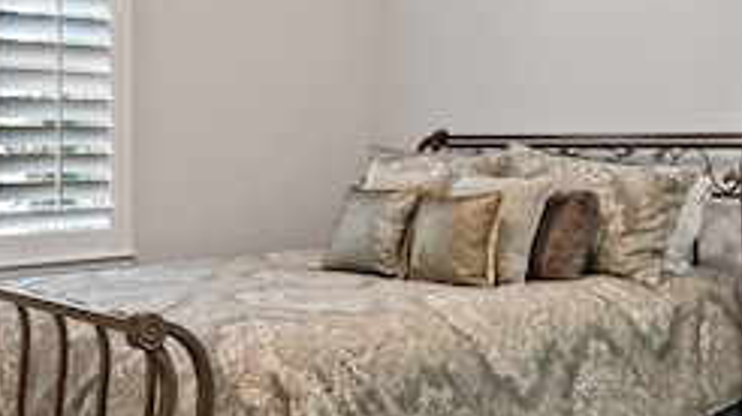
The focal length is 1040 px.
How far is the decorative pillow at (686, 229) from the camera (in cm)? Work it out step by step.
Edges: (701, 173), (675, 273)
Actual size ≈ 34.4 cm
Size in the image = √((701 − 675)² + (273 − 173)²) = 103 px
Distance from the camera = focal length × actual size ÷ size in the image = 1040 × 34.4 ÷ 103 = 347.3 cm
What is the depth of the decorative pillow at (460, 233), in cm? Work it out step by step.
Edges: (408, 239), (498, 239)
Actual size ≈ 27.3 cm
Size in the image = 498 − 408 = 90 px
Distance from the camera = focal length × actual size ÷ size in the image = 1040 × 27.3 ÷ 90 = 315.5 cm
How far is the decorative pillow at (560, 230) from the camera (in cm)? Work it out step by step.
Edges: (573, 190), (557, 280)
Actual size ≈ 28.9 cm
Size in the image = √((573 − 557)² + (280 − 190)²) = 91 px
Distance from the camera = focal length × actual size ÷ size in the image = 1040 × 28.9 ÷ 91 = 330.3 cm
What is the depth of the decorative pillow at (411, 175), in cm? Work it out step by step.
Edges: (364, 173), (450, 178)
Actual size ≈ 30.8 cm
Size in the image = √((450 − 364)² + (178 − 173)²) = 86 px
Distance from the camera = focal length × actual size ÷ size in the image = 1040 × 30.8 ÷ 86 = 372.5 cm
